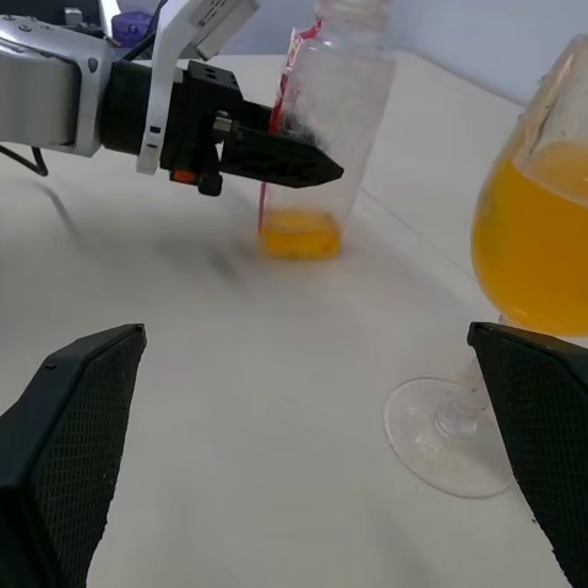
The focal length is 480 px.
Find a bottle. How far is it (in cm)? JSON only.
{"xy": [337, 74], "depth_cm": 26.5}
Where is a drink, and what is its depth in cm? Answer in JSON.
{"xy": [294, 233], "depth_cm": 34.0}
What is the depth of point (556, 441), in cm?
7.5
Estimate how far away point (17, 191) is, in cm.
35.2
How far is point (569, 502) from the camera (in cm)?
7.1
